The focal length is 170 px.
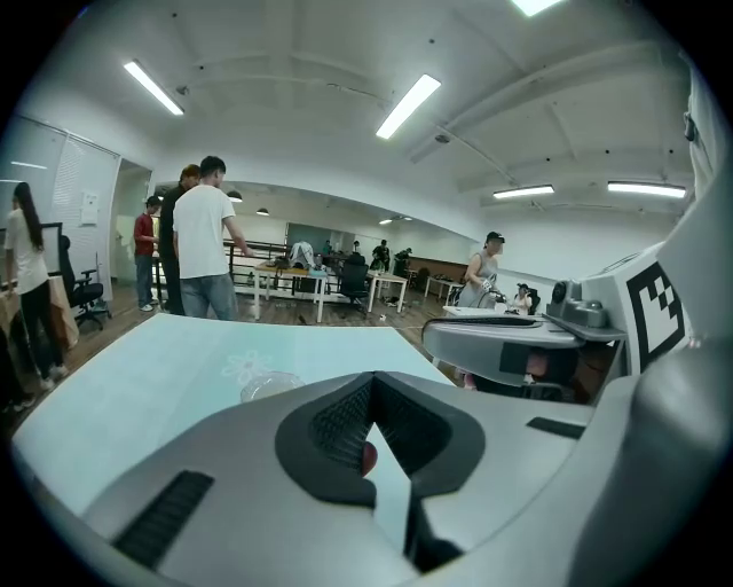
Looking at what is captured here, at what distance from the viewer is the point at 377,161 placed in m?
2.94

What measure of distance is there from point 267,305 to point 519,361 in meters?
2.97

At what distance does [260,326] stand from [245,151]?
336.8cm

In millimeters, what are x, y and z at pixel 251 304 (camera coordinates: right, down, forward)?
(-1886, 212, 2460)

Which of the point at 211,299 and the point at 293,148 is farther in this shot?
the point at 293,148

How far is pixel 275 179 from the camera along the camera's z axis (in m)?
2.45

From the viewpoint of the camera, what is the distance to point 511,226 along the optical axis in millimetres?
3536

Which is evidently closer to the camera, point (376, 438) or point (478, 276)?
point (376, 438)

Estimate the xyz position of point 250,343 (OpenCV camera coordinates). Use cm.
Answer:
(-41.4, 18.2, 52.1)

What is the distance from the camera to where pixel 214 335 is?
0.50 meters

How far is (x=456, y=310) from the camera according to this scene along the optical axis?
5.127 feet

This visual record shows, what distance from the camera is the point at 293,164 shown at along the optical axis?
2.47 metres

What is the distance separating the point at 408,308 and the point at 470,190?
3277 mm

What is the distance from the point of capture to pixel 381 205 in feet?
10.57

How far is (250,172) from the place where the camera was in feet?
7.39

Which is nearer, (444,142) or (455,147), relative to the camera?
(444,142)

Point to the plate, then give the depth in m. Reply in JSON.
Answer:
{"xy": [266, 389], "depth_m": 0.348}

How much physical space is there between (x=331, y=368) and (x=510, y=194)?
383.7cm

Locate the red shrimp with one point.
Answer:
(367, 460)
